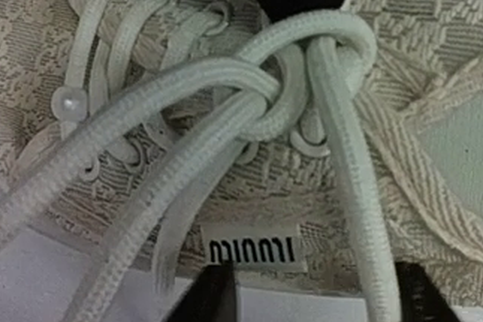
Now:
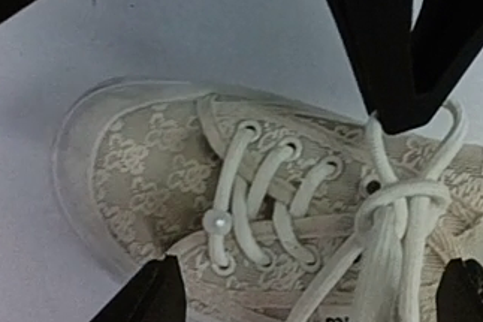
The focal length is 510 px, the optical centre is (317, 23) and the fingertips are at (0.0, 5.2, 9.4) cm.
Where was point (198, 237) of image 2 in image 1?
[53, 128]
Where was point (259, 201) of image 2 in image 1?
[122, 71]
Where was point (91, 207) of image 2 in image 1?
out of view
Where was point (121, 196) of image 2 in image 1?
out of view
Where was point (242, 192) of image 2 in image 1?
[103, 61]
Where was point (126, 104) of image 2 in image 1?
out of view
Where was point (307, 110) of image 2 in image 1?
out of view
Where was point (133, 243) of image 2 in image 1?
out of view
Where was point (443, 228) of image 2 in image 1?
[375, 97]
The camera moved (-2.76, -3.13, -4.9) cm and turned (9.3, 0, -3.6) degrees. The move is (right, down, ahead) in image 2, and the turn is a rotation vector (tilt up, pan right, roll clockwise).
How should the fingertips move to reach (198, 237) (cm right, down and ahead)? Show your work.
In image 1: (53, 128)
Lens distortion: too large to triangulate
Depth ~ 15.8 cm
Right of the camera ~ -4.0 cm
Down from the camera ~ 7.2 cm
Offset = (right, down, depth) - fingertips = (-4.0, 7.2, 15.8) - (0.0, 5.2, 9.4) = (-4.0, 2.0, 6.4) cm
Between the fingers? no
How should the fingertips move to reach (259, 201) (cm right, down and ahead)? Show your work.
In image 1: (122, 71)
Lens distortion: noticeable, but triangulation still works here
With the camera's turn undone = (122, 71) rotated by (-9.3, 0, 3.6) degrees = (111, 144)
Shift in x = 111 - 259 = -148 px
Pixels from centre = 111 - 317 = -206 px
Depth = (focal length * move right - pixels from centre * move ahead) / shift = (510 * (-2.76) - (-206) * (-4.9)) / (-148) = (-1407.6 - 1009.4) / (-148) = -2417 / (-148) = 16.3 cm
Right of the camera ~ -2.0 cm
Down from the camera ~ 6.0 cm
Offset = (right, down, depth) - fingertips = (-2.0, 6.0, 16.3) - (0.0, 5.2, 9.4) = (-2.0, 0.8, 6.9) cm
Between the fingers? no
